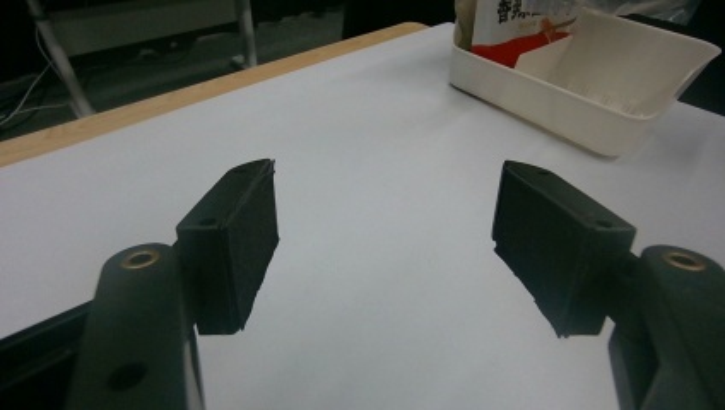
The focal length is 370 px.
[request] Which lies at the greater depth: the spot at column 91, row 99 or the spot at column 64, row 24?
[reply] The spot at column 91, row 99
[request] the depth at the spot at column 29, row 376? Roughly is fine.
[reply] About 6 centimetres
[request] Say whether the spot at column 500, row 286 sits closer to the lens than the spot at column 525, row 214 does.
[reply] No
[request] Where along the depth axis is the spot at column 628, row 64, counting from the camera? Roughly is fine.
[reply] About 42 centimetres
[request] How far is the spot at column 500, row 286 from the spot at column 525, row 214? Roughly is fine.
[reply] About 19 centimetres
